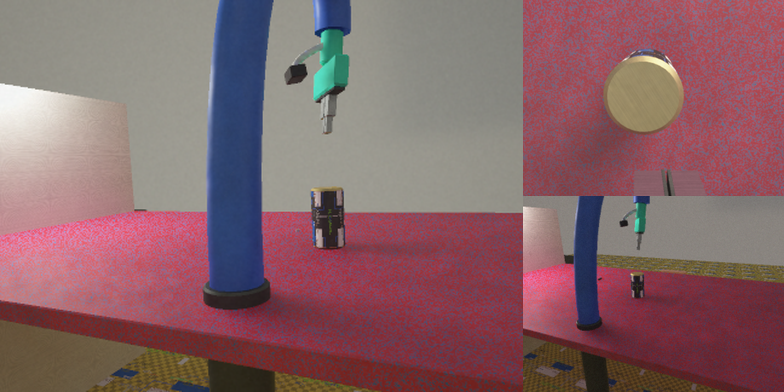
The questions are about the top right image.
What distance separates the can at (644, 92) from the camera?
1) 22.0 cm 2) 14.1 cm
Answer:
1)
Need depth of point (662, 25) from the camera.
1) 32.6 cm 2) 69.1 cm
Answer:
1)
distance camera point (545, 13)
1) 32.3 cm 2) 54.5 cm
Answer:
1)
the depth at point (754, 90)?
1) 34.3 cm 2) 70.0 cm 3) 142.6 cm
Answer:
1)
